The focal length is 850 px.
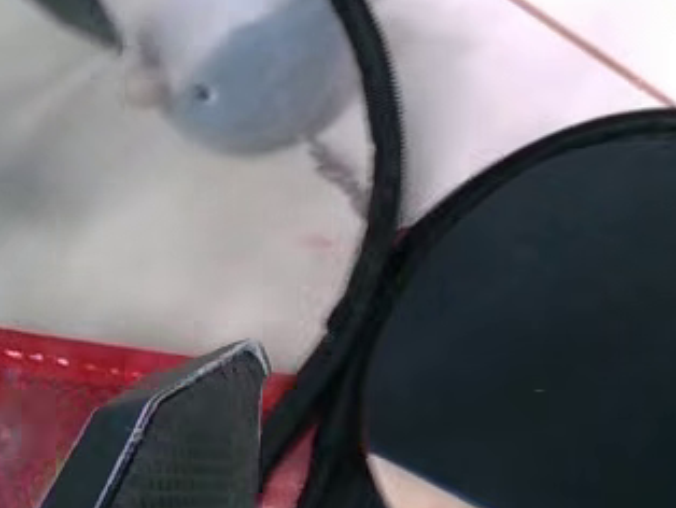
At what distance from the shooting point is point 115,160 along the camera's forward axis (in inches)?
12.15

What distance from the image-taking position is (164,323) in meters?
0.268

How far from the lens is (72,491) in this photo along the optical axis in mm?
72

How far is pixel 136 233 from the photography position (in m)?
0.291

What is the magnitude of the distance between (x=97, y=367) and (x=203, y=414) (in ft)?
0.594

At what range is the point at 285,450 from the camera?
9.27 inches

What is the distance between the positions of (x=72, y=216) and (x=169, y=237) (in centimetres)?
3.5

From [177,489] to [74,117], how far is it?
0.261 meters

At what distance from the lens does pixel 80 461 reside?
7.5cm

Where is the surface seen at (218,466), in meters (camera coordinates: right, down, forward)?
(-0.012, 0.022, 0.088)

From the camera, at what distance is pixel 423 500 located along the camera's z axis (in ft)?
0.715

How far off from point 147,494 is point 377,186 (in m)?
0.209

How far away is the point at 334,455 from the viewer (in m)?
0.233

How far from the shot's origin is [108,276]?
28.2cm

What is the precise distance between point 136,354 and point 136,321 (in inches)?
0.48

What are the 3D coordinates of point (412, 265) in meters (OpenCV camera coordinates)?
(0.023, 0.004, 0.261)

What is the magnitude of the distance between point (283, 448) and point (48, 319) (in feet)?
0.292

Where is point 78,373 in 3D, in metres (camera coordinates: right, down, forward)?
(-0.074, 0.035, 0.258)
